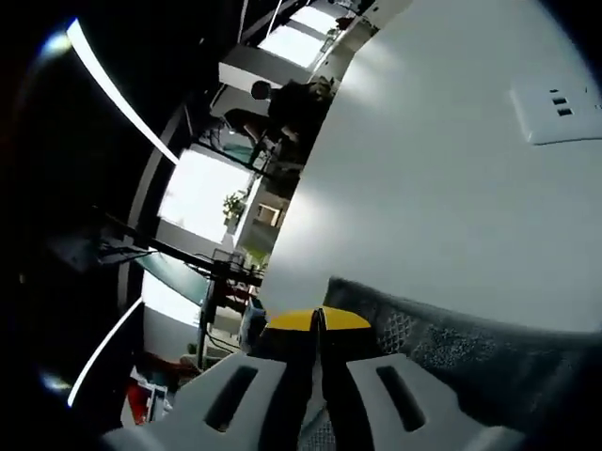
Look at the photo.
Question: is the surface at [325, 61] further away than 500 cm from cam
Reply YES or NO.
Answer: NO

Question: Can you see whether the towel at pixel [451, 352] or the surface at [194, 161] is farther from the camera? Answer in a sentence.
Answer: Between the towel at pixel [451, 352] and the surface at [194, 161], the object deeper in the scene is the surface at [194, 161].

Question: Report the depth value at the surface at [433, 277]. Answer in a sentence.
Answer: The photo places the surface at [433, 277] at a depth of 10.3 cm.

